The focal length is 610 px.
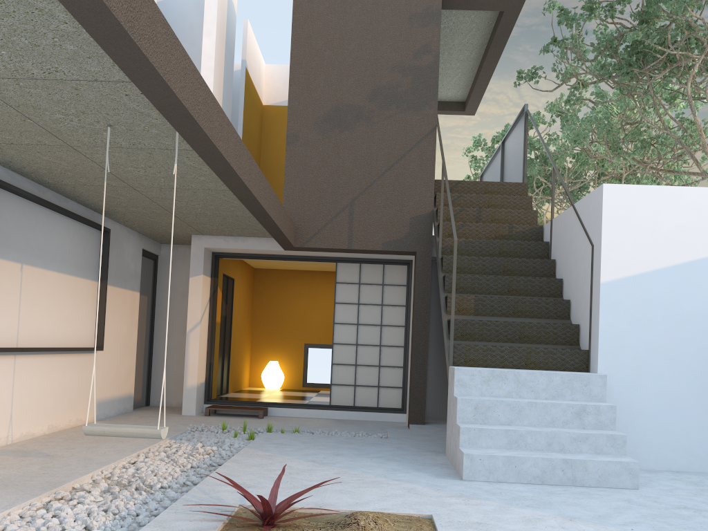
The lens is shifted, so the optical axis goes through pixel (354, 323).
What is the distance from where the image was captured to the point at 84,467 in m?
4.21

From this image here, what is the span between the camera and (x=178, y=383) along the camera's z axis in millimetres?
8190

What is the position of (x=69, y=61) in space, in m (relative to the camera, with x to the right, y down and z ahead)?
(-1.32, -1.22, 2.84)

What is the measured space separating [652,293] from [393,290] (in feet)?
11.5

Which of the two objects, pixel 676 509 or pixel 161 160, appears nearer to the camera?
pixel 676 509

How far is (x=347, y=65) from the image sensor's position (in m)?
7.14

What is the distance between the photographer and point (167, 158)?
170 inches

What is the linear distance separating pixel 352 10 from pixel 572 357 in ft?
15.9

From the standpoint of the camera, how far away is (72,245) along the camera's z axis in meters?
5.82

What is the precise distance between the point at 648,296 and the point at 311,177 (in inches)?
155

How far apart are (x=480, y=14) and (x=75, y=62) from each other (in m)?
6.38

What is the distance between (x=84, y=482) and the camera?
3965 mm

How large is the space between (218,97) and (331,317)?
413 cm

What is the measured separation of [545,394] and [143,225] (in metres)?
4.79

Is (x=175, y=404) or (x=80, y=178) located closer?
(x=80, y=178)

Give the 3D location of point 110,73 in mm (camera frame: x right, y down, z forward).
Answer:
(-1179, -1208, 2954)

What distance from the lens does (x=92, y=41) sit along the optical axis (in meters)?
2.63

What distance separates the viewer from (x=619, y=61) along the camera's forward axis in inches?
296

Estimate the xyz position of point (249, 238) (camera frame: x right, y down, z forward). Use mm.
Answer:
(-1264, -1032, 7413)

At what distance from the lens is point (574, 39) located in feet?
23.7

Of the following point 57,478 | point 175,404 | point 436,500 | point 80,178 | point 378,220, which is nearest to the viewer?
point 436,500

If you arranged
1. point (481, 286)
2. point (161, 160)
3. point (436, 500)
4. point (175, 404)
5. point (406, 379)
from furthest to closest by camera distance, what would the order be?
point (175, 404)
point (406, 379)
point (481, 286)
point (161, 160)
point (436, 500)

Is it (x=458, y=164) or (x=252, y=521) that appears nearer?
(x=252, y=521)
